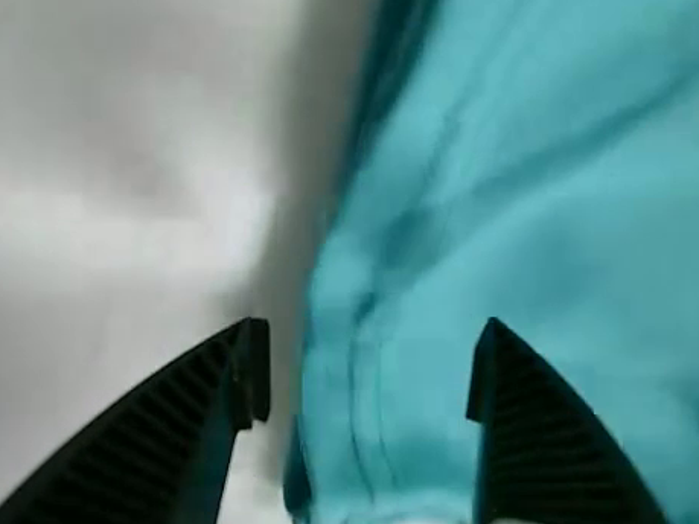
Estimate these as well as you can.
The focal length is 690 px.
how far away is the spot at 567,29 from the camera in this shot
Use centimetres.
Answer:
approx. 11.9cm
how far away is the spot at 577,373 from the camera in this shot
Use centimetres.
Answer:
approx. 16.3cm
how far away is the spot at 678,389 from the camera in this shot
Use centimetres.
Answer:
approx. 17.1cm
how far away is the spot at 232,309 from the camera in this shot
Use centimetres.
Answer:
approx. 14.6cm
